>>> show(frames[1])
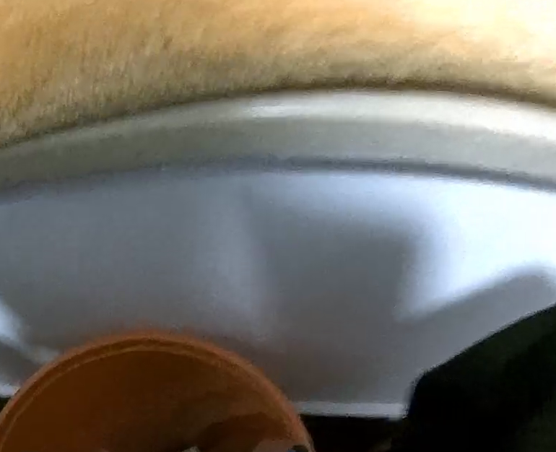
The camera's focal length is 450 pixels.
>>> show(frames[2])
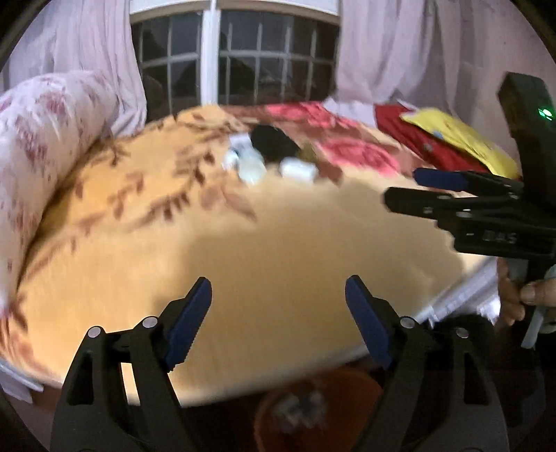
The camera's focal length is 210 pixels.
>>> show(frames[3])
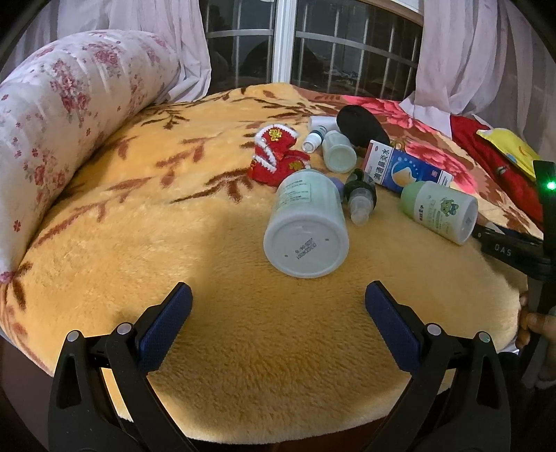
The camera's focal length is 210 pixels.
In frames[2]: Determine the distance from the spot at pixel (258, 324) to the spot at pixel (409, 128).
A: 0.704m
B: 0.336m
A: 0.704m
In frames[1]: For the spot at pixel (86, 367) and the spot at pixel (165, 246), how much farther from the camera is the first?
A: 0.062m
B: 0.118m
A: 0.062m
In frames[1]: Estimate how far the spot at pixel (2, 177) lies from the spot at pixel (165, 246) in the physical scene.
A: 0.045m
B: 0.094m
B: 0.094m
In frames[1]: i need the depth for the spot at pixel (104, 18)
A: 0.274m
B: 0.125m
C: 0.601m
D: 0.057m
B: 0.125m
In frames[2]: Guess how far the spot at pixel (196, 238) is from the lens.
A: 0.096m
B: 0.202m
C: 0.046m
B: 0.202m
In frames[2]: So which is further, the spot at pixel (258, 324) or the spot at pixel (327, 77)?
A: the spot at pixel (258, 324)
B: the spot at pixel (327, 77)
B: the spot at pixel (327, 77)
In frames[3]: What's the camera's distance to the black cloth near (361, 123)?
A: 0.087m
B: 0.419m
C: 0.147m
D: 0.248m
D: 0.248m
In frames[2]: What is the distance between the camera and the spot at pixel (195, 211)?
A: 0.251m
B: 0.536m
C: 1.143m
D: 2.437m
A: 0.251m
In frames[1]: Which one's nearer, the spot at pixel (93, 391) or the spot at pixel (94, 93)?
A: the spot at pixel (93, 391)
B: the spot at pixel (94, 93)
B: the spot at pixel (94, 93)
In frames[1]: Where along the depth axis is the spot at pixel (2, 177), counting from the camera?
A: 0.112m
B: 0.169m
B: 0.169m
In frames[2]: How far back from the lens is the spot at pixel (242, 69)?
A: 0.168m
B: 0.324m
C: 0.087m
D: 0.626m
D: 0.626m
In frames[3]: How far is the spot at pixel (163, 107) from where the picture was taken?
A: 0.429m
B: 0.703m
A: 0.429m
